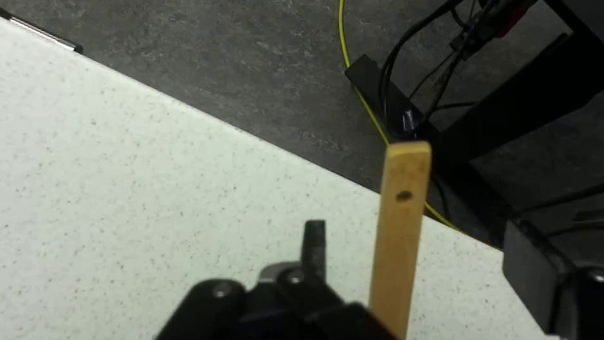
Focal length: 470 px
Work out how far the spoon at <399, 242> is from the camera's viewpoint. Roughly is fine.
The camera is 13 cm from the spoon at <399, 242>.
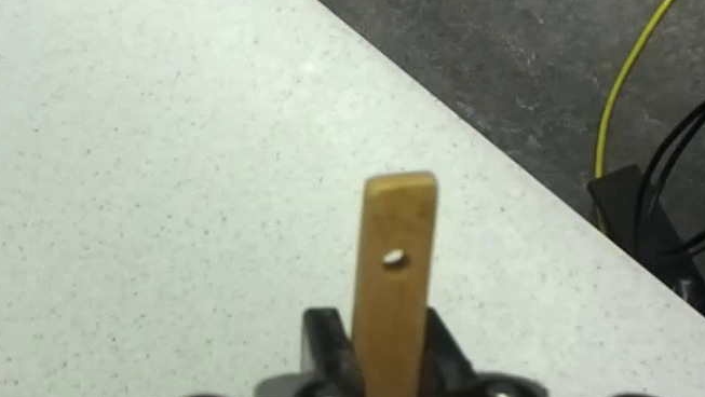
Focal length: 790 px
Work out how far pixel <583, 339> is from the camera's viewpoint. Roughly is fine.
The camera is 34 cm from pixel <583, 339>.
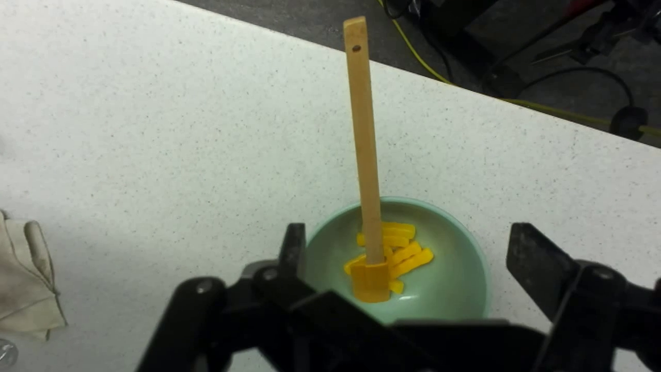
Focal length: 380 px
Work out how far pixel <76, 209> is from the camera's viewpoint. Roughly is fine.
The camera is 42 cm from pixel <76, 209>.
